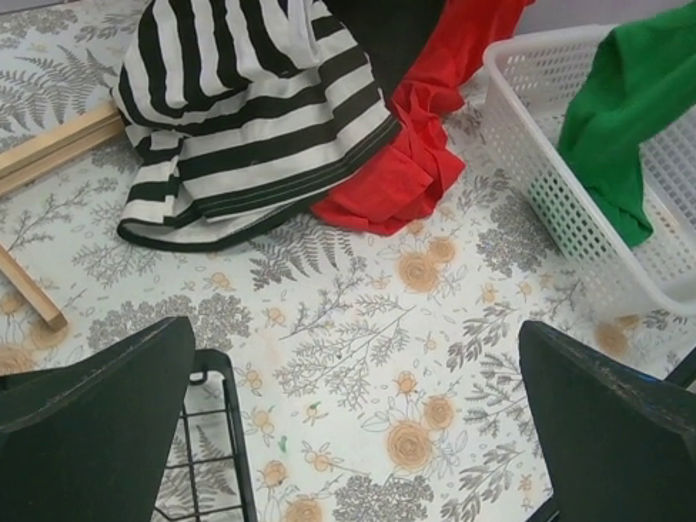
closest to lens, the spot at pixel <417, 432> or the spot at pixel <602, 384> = the spot at pixel <602, 384>
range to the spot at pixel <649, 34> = 48.8 centimeters
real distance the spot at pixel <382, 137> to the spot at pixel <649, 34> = 25.3 centimeters
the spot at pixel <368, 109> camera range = 52.6 centimeters
